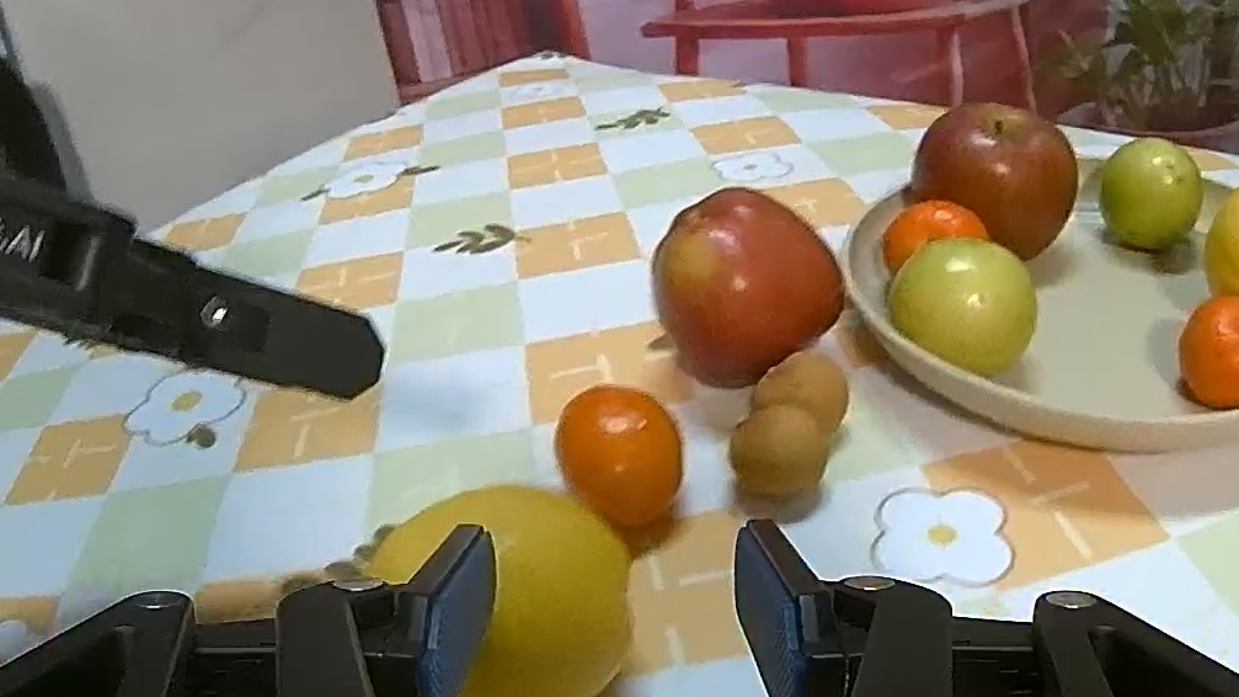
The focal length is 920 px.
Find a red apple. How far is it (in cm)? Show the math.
Location: (742, 280)
Edges: (667, 333), (813, 230)
Size in pixels = sqrt((813 - 667)**2 + (333 - 230)**2) = 179 px
Physical size ~ 5.7 cm
Depth = focal length * physical size / size in pixels = 920 * 5.7 / 179 = 29.3 cm
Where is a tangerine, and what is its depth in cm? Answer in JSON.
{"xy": [1234, 340], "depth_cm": 23.5}
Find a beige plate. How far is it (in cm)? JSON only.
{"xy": [1098, 374], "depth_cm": 27.3}
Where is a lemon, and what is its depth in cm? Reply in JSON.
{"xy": [557, 636], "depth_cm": 18.0}
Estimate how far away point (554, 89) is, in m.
0.663
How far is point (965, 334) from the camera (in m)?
0.261
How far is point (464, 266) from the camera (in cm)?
42.1
